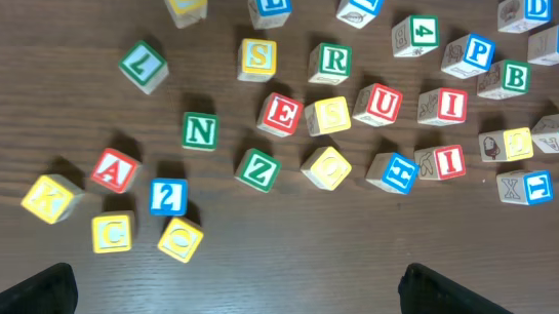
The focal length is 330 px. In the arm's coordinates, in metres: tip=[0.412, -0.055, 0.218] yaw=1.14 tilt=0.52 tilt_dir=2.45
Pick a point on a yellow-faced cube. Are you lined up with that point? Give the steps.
Yellow-faced cube: at (182, 238)
Where the gripper would land: (199, 211)
Offset right in the picture ≈ -0.016 m
Offset up in the picture ≈ -0.021 m
Picture right, in the arm's axes = (cos(yaw), sin(yaw)) = (cos(1.14), sin(1.14)) = (0.418, 0.909)
Picture up, in the arm's axes = (-sin(yaw), cos(yaw)) = (-0.909, 0.418)
Move = offset right × picture right + offset up × picture up = -0.016 × (0.418, 0.909) + (-0.021) × (-0.909, 0.418) = (0.012, -0.023) m
Target = tip + move = (0.412, -0.055) + (0.012, -0.023) = (0.424, -0.078) m
Length of the move = √(0.012² + (-0.023)²) = 0.026 m
Lined up (within 0.02 m)? 0.026 ≥ 0.02, so no
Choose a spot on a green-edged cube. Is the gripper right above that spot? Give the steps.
Green-edged cube: at (199, 123)
Where the gripper would land: (199, 211)
Offset right in the picture ≈ -0.002 m
Offset up in the picture ≈ 0.077 m
Picture right, in the arm's axes = (cos(yaw), sin(yaw)) = (cos(1.14), sin(1.14)) = (0.418, 0.909)
Picture up, in the arm's axes = (-sin(yaw), cos(yaw)) = (-0.909, 0.418)
Move = offset right × picture right + offset up × picture up = -0.002 × (0.418, 0.909) + 0.077 × (-0.909, 0.418) = (-0.071, 0.030) m
Target = tip + move = (0.412, -0.055) + (-0.071, 0.030) = (0.341, -0.025) m
Length of the move = √((-0.071)² + 0.030²) = 0.077 m
Lined up (within 0.02 m)? 0.077 ≥ 0.02, so no
